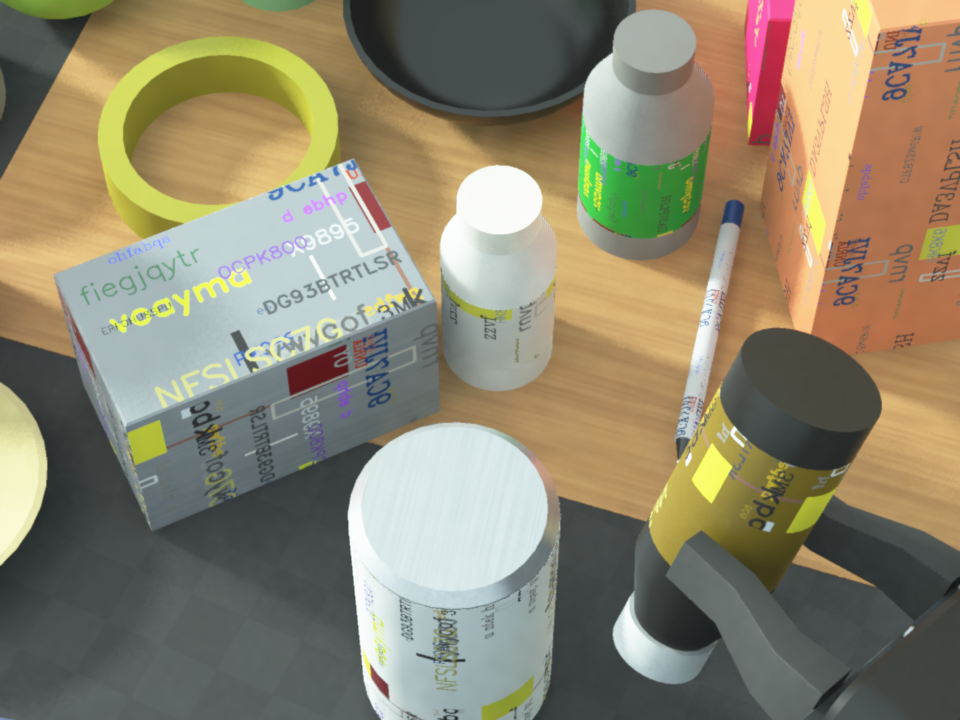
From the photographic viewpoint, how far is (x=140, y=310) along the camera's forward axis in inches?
31.59

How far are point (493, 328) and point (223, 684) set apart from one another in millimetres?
161

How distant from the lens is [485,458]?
718 mm

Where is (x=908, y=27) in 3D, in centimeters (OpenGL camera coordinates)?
(13.5, 10.5, -71.9)

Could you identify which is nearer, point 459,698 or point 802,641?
point 802,641

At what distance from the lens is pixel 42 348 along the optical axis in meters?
0.885

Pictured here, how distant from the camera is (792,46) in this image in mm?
829

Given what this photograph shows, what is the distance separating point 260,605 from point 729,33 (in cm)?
32.7

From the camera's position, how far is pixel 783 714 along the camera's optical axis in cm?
62.9

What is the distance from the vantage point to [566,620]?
823mm

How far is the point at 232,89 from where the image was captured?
3.121 ft

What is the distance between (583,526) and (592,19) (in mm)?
235

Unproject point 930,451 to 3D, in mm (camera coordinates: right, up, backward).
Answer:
(170, -34, -860)

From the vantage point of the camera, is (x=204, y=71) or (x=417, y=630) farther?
(x=204, y=71)

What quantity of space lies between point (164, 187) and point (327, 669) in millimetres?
225

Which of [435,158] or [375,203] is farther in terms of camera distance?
[435,158]

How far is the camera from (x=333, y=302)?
0.804 metres

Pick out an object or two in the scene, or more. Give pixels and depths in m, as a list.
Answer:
- can (455, 575): 0.696 m
